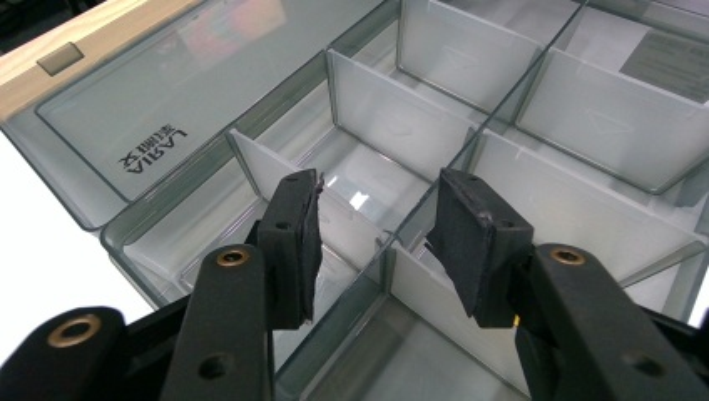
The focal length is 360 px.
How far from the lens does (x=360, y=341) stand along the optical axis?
12.0cm

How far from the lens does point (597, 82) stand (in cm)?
12.8

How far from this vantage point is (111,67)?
0.199 meters

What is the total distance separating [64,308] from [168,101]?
10.5cm

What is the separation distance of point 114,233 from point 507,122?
0.490 feet

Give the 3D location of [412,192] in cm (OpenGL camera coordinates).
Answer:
(2.4, 0.3, -14.9)

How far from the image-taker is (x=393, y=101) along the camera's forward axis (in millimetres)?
130

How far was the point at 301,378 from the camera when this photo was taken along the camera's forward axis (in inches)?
3.92

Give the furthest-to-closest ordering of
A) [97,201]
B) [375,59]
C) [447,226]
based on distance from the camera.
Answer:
[375,59] → [97,201] → [447,226]

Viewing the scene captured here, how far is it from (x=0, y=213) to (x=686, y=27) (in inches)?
11.43

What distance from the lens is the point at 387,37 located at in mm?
184

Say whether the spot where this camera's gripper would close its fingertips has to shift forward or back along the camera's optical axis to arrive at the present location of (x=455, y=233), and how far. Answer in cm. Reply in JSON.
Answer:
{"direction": "back", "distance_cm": 3.1}

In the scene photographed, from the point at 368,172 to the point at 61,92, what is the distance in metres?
0.172

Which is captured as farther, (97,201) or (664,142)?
(97,201)

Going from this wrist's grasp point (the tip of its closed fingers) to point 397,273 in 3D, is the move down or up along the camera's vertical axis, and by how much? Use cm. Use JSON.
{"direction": "down", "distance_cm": 1.9}

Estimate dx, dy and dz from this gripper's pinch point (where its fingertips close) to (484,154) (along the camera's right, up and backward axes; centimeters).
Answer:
(3.3, 1.7, -0.7)

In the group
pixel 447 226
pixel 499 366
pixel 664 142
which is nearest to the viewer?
pixel 447 226

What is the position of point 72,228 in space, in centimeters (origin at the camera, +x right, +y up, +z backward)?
(-11.7, -1.1, -15.0)

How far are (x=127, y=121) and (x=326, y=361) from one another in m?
0.151

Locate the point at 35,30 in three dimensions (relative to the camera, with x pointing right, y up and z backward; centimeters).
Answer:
(-116.5, 62.1, -132.0)

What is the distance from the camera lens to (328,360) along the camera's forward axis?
0.385 ft

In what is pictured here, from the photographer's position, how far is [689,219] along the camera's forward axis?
0.139 m

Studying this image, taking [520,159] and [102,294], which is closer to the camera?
[520,159]

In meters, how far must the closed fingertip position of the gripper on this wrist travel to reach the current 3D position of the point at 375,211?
0.034

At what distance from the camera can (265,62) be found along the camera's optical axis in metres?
0.196

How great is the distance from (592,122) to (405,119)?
0.074 metres

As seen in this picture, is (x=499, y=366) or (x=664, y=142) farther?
(x=664, y=142)
